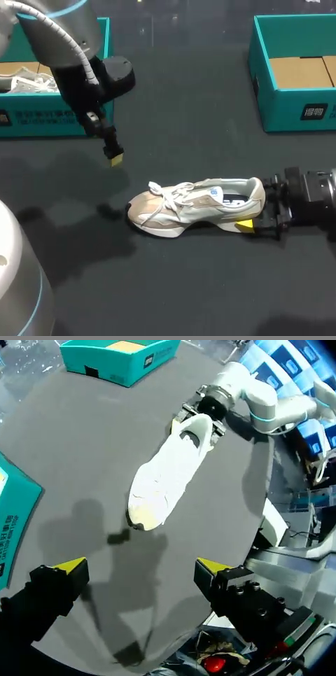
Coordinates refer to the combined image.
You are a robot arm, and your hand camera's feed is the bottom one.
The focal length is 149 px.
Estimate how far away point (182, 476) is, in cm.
27.9
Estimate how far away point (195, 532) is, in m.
0.366
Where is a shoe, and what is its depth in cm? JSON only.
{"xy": [164, 476], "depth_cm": 27.9}
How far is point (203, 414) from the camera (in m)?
0.260
